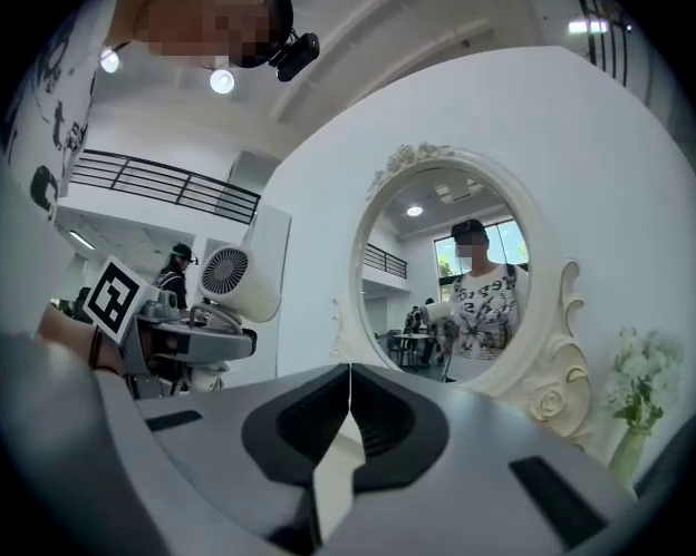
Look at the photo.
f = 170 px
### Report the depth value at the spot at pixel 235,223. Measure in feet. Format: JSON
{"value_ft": 9.3}

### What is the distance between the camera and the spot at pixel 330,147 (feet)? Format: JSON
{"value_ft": 3.3}

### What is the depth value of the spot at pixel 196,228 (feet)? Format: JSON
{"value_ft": 7.7}

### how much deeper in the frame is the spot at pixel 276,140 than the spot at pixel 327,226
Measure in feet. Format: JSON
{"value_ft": 9.9}

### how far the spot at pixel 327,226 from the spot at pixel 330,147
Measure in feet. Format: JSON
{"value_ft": 2.3}

